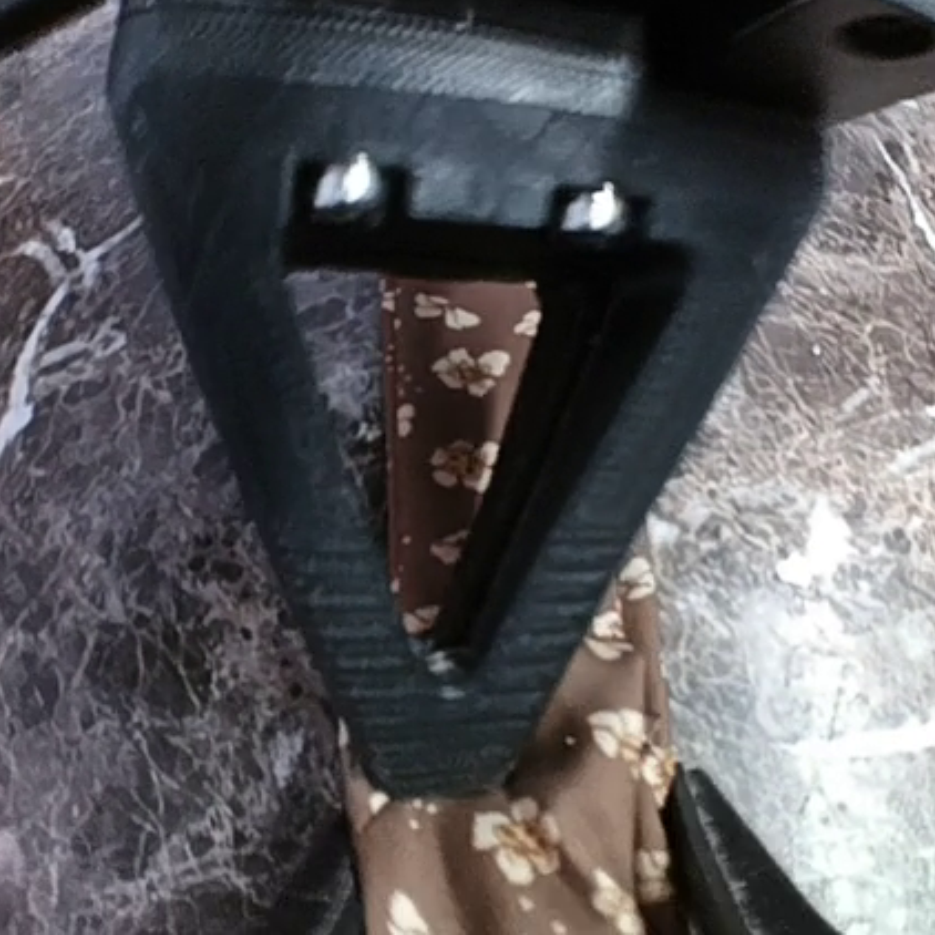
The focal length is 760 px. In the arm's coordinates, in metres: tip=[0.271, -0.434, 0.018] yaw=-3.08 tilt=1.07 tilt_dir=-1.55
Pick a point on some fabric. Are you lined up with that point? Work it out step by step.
Fabric: at (559, 851)
Going straight down, the gripper lands at: (535, 809)
Offset right in the image ≈ 0.001 m
Offset up in the image ≈ -0.008 m
Image right, in the arm's axes = (cos(yaw), sin(yaw)) = (cos(-3.08), sin(-3.08)) = (-0.998, -0.062)
Image up, in the arm's axes = (-sin(yaw), cos(yaw)) = (0.062, -0.998)
Move = offset right · image right + offset up · image up = 0.001 · (-0.998, -0.062) + (-0.008) · (0.062, -0.998) = (-0.001, 0.008) m
New position = tip + move = (0.271, -0.434) + (-0.001, 0.008) = (0.270, -0.426) m
Length of the move = √((-0.001)² + 0.008²) = 0.008 m
Lined up (within 0.02 m)? 0.008 < 0.02, so yes
